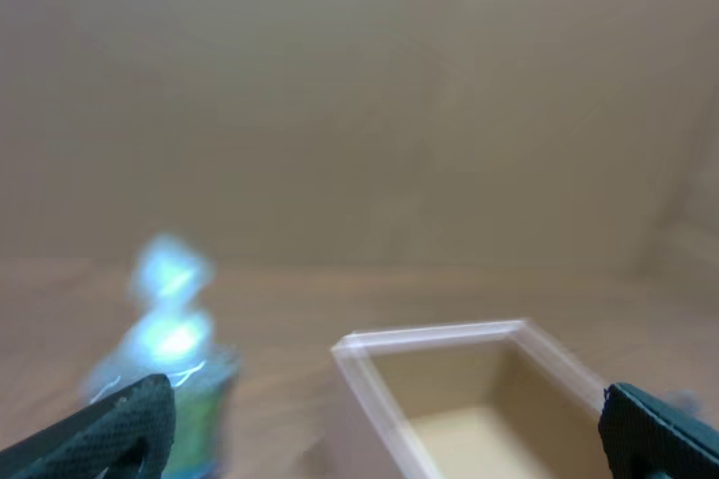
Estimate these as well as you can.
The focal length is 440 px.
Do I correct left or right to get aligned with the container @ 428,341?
right
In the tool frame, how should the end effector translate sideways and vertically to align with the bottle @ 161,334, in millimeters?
left by 127 / down by 80
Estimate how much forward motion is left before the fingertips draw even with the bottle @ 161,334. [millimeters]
123
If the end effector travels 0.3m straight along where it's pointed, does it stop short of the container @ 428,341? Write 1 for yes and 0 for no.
0
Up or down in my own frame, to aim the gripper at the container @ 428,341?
down
